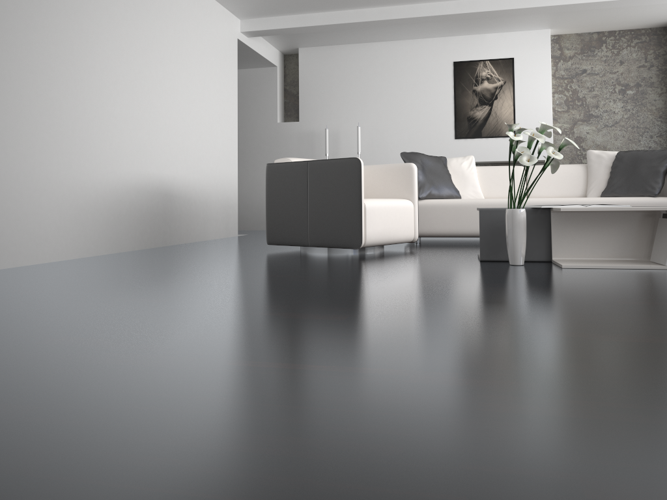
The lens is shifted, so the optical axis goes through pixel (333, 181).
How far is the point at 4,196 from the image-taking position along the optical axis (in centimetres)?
325

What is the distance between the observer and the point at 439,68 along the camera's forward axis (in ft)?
24.4

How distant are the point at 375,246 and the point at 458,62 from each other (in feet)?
13.6

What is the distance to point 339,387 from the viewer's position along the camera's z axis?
1078mm

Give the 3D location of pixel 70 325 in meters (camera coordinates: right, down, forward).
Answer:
(-0.76, 0.42, 1.66)

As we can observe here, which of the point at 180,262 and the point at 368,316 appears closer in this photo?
the point at 368,316

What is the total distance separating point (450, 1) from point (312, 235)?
3.39 m

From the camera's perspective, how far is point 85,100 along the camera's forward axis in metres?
3.95

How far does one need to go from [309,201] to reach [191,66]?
223cm

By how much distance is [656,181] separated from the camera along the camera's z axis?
4.70 meters

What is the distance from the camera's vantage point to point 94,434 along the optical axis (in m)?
0.87

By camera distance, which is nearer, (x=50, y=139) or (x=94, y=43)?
(x=50, y=139)

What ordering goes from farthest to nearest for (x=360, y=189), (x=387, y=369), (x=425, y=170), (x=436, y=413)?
(x=425, y=170)
(x=360, y=189)
(x=387, y=369)
(x=436, y=413)

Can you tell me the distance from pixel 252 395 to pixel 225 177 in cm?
526

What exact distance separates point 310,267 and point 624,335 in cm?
191

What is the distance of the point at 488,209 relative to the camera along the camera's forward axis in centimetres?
340

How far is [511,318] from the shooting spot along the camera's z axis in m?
1.72

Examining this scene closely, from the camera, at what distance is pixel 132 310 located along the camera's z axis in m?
1.89

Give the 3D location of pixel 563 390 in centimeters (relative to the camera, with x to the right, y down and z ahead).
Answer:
(42, 38, 105)

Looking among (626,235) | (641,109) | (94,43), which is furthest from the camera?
(641,109)

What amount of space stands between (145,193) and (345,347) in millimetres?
3640

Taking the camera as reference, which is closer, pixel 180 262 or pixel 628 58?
pixel 180 262

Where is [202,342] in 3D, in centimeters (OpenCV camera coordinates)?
(-33, 41, 144)
